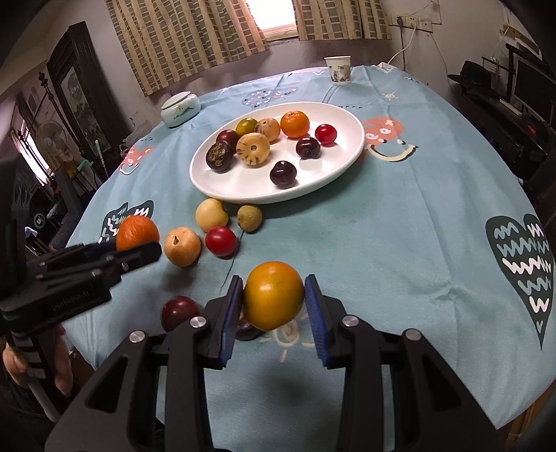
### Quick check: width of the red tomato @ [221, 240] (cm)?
It's about 3.5 centimetres across.

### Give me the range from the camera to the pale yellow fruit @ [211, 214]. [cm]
I'd estimate 22.6 centimetres.

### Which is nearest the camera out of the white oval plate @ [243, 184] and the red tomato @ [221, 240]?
The red tomato is closer to the camera.

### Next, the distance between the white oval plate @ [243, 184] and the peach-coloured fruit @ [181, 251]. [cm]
My estimate is 11.9 centimetres.

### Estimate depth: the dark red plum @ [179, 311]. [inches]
Roughly 6.3 inches from the viewpoint.

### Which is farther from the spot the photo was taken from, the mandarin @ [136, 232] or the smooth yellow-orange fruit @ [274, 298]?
That would be the mandarin.

